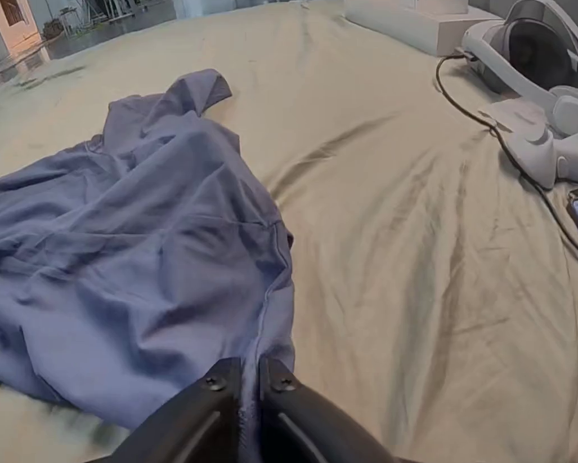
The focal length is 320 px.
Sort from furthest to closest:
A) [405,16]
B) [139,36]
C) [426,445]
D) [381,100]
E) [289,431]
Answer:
[139,36] → [405,16] → [381,100] → [426,445] → [289,431]

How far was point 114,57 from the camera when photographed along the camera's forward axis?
0.606 metres

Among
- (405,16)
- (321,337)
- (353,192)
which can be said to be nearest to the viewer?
(321,337)

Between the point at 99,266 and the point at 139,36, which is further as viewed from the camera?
the point at 139,36

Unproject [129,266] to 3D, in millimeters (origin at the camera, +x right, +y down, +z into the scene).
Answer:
(-95, 22, 176)

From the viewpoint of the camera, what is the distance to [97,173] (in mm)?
258

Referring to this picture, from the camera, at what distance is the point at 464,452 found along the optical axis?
125mm

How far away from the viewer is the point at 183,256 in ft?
0.541

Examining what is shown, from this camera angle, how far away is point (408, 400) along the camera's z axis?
14.7cm

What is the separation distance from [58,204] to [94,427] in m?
0.197

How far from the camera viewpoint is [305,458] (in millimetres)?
64

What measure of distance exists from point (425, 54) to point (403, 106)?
0.708ft

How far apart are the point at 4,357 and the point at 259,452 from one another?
18.8cm

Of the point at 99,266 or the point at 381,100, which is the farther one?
the point at 381,100

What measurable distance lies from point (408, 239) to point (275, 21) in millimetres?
655

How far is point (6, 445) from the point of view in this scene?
0.373 ft

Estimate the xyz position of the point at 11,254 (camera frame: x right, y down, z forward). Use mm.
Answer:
(-218, 19, 189)

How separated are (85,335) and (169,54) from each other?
22.64 inches

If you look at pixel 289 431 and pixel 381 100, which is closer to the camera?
pixel 289 431

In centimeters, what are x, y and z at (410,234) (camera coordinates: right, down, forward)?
(8.6, 0.2, 21.9)

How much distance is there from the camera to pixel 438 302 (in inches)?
7.22

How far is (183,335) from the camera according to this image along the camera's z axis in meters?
0.144

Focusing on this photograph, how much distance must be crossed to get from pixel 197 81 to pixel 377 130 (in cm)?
21.7
